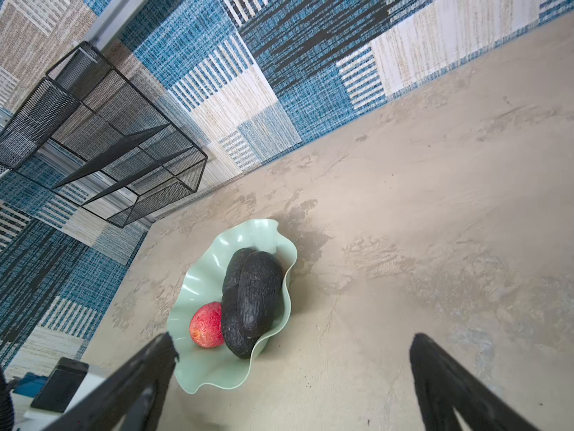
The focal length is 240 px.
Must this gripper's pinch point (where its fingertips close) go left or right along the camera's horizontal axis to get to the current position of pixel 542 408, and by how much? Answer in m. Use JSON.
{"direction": "right", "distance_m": 0.188}

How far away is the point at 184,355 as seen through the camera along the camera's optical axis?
33.8 cm

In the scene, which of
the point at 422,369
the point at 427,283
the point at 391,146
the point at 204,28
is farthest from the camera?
the point at 204,28

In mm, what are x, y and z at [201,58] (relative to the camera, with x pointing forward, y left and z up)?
(507, 178, 307)

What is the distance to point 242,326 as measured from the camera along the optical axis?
28.9cm

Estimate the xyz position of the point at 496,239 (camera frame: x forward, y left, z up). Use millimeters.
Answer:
(253, -223, -24)

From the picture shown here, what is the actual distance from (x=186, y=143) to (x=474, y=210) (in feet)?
1.996

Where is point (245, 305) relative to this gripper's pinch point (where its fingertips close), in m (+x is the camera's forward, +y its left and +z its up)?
(0.194, 0.049, -0.050)

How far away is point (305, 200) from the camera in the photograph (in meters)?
0.465

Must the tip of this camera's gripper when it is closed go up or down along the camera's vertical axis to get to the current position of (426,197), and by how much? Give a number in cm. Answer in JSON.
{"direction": "up", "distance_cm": 7.2}

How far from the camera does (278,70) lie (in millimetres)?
510

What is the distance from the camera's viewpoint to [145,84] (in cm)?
55.7

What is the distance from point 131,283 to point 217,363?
49.0cm

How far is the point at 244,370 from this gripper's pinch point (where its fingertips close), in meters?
0.223

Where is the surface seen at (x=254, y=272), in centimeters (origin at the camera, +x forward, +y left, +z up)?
(30.1, 4.0, -6.5)

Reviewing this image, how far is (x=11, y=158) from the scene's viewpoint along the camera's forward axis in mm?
565

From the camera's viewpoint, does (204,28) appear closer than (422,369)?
No

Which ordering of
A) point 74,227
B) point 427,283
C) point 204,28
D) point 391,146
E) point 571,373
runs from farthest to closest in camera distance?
point 74,227, point 204,28, point 391,146, point 427,283, point 571,373

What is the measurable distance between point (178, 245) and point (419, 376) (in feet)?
2.150

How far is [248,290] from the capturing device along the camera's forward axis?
294mm

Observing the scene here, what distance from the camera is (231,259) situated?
40.5 centimetres

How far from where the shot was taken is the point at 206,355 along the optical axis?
0.339 meters

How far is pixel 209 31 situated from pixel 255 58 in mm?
95

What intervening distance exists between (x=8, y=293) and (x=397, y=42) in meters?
0.988

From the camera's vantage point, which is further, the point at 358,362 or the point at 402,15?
the point at 402,15

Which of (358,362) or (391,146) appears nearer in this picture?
(358,362)

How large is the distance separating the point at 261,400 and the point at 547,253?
335 millimetres
